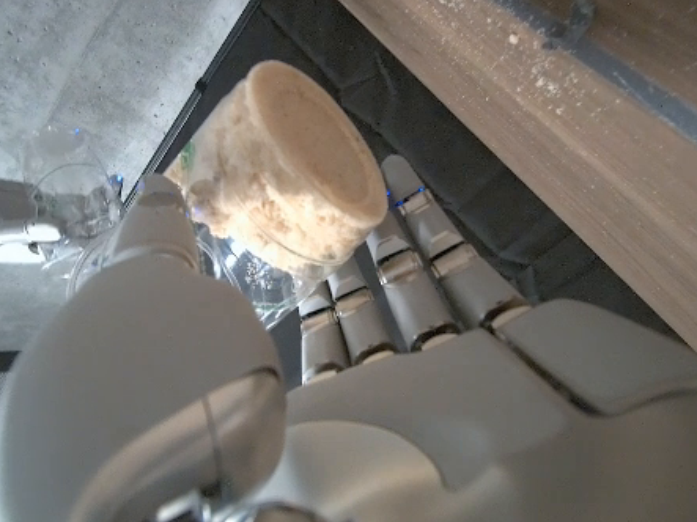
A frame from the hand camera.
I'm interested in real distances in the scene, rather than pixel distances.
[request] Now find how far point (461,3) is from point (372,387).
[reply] around 28cm
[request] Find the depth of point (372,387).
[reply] around 6cm
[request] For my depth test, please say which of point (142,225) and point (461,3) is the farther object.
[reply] point (461,3)
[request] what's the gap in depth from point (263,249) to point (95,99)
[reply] around 69cm
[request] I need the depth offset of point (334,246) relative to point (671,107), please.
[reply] around -6cm
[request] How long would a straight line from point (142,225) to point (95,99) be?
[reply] around 97cm
